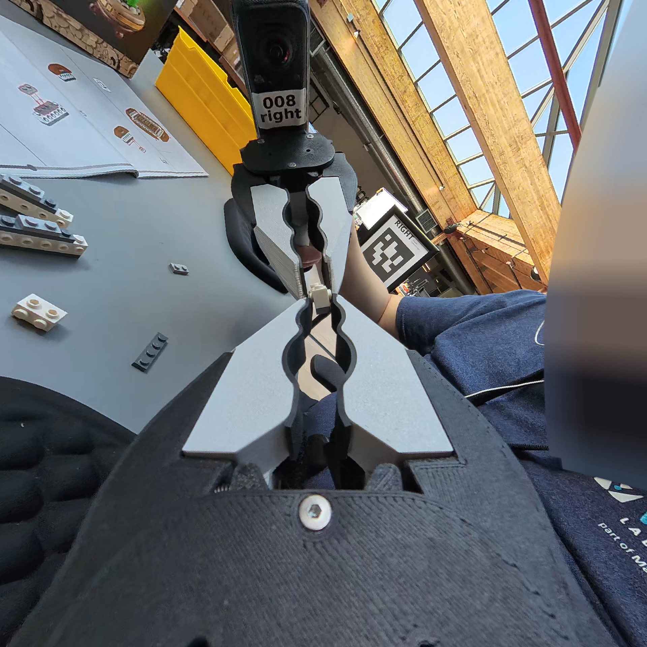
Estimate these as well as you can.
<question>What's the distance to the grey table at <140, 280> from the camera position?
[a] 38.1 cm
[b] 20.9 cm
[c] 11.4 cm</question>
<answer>[b] 20.9 cm</answer>
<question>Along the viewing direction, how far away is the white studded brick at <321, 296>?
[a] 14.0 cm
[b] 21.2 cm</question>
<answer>[a] 14.0 cm</answer>
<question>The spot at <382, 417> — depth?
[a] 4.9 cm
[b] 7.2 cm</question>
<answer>[b] 7.2 cm</answer>
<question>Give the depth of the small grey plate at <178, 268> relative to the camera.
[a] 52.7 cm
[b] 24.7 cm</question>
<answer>[b] 24.7 cm</answer>
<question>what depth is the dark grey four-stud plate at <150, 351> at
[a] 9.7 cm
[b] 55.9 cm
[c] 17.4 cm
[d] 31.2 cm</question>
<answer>[c] 17.4 cm</answer>
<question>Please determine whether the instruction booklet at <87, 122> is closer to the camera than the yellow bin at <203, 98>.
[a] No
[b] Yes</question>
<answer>[b] Yes</answer>
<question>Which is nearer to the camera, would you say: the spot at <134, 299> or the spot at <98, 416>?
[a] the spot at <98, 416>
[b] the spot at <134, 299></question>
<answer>[a] the spot at <98, 416></answer>
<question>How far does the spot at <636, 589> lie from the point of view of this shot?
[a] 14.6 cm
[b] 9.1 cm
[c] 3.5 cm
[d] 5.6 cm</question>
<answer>[a] 14.6 cm</answer>
